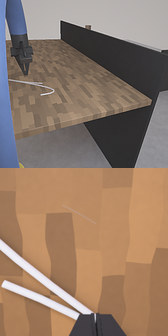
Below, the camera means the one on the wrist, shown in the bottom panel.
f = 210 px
What distance separates the spot at pixel (136,329) from the camera?
A. 13 cm
B. 19 cm
-> B
Where along the depth axis is the spot at pixel (88,189), counting from the camera?
A. 15 cm
B. 7 cm
C. 31 cm
D. 66 cm
-> A
In this picture, how far from the camera is the spot at pixel (2,274)?
A. 18 cm
B. 6 cm
C. 8 cm
D. 12 cm
-> A
Taking depth into account, what's the distance between the spot at pixel (136,329) and the spot at pixel (2,274)?
A. 1 cm
B. 13 cm
C. 6 cm
D. 3 cm
-> B
If I'm looking through this camera, how far away is the spot at pixel (140,213)?
A. 15 cm
B. 64 cm
C. 31 cm
-> A
i need the depth for the spot at pixel (93,188)
A. 15 cm
B. 32 cm
-> A
Checking: how far is the spot at pixel (162,329) from my camera right now?
A. 3 cm
B. 19 cm
C. 6 cm
D. 10 cm
-> B
